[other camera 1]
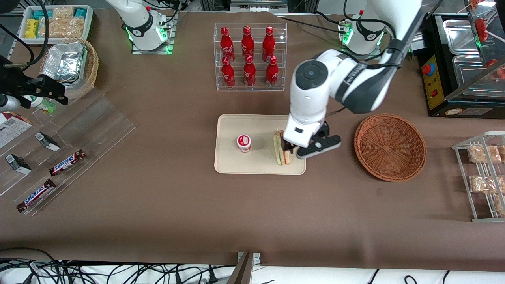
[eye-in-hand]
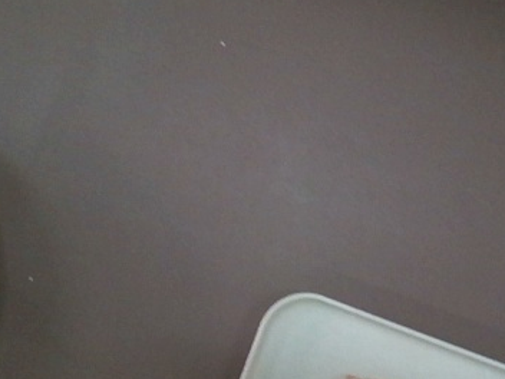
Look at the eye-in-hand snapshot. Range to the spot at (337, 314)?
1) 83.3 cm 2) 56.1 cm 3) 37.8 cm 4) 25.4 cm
3
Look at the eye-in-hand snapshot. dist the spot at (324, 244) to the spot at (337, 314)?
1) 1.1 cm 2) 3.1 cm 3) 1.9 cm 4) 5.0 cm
4
